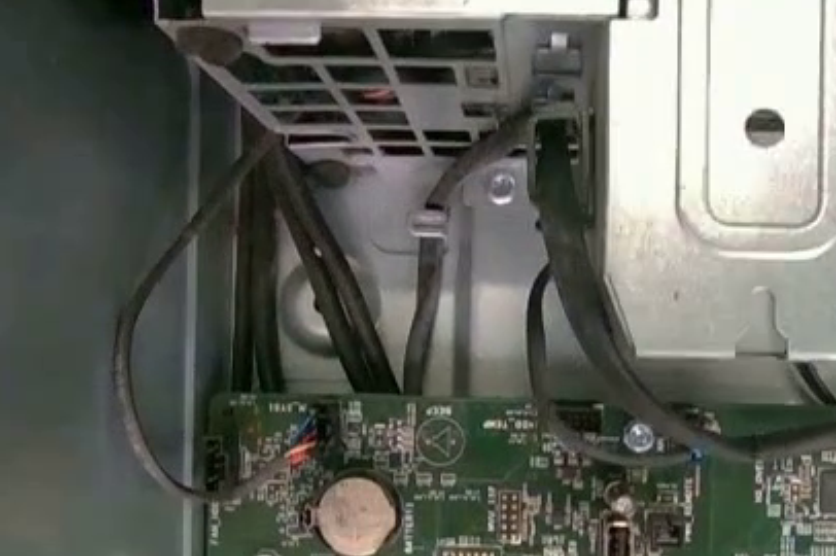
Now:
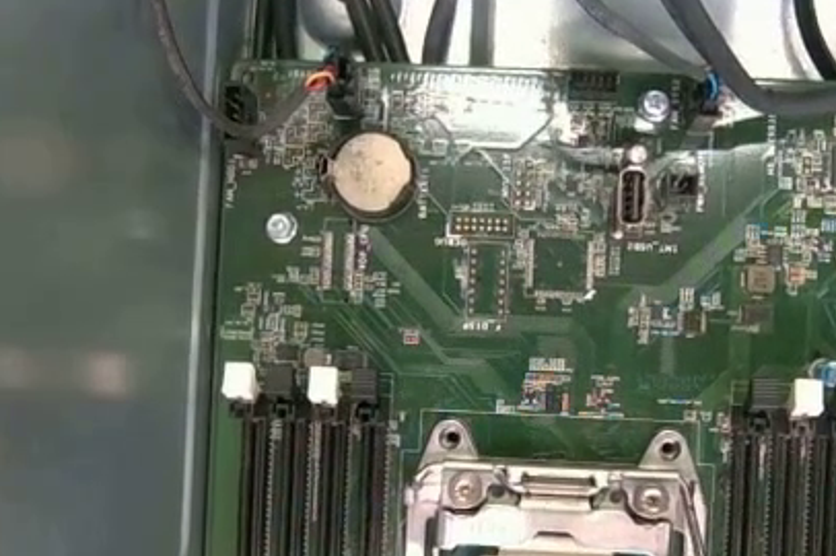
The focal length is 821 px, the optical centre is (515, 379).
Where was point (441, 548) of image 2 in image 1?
out of view
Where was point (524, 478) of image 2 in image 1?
out of view
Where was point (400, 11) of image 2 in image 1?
[380, 316]
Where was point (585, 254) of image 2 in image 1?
out of view
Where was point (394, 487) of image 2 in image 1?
out of view
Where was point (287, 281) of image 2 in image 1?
out of view
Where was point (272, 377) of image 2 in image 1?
out of view
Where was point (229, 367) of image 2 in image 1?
out of view
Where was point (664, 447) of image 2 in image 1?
out of view
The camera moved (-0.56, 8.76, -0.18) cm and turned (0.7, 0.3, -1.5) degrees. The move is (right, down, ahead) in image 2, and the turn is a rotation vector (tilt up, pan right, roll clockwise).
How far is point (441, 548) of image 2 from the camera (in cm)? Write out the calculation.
Same point in image 1: out of view, so can't triangulate
Estimated depth ≈ 20.4 cm
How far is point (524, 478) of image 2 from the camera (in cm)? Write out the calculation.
Same point in image 1: out of view, so can't triangulate
Estimated depth ≈ 20.4 cm
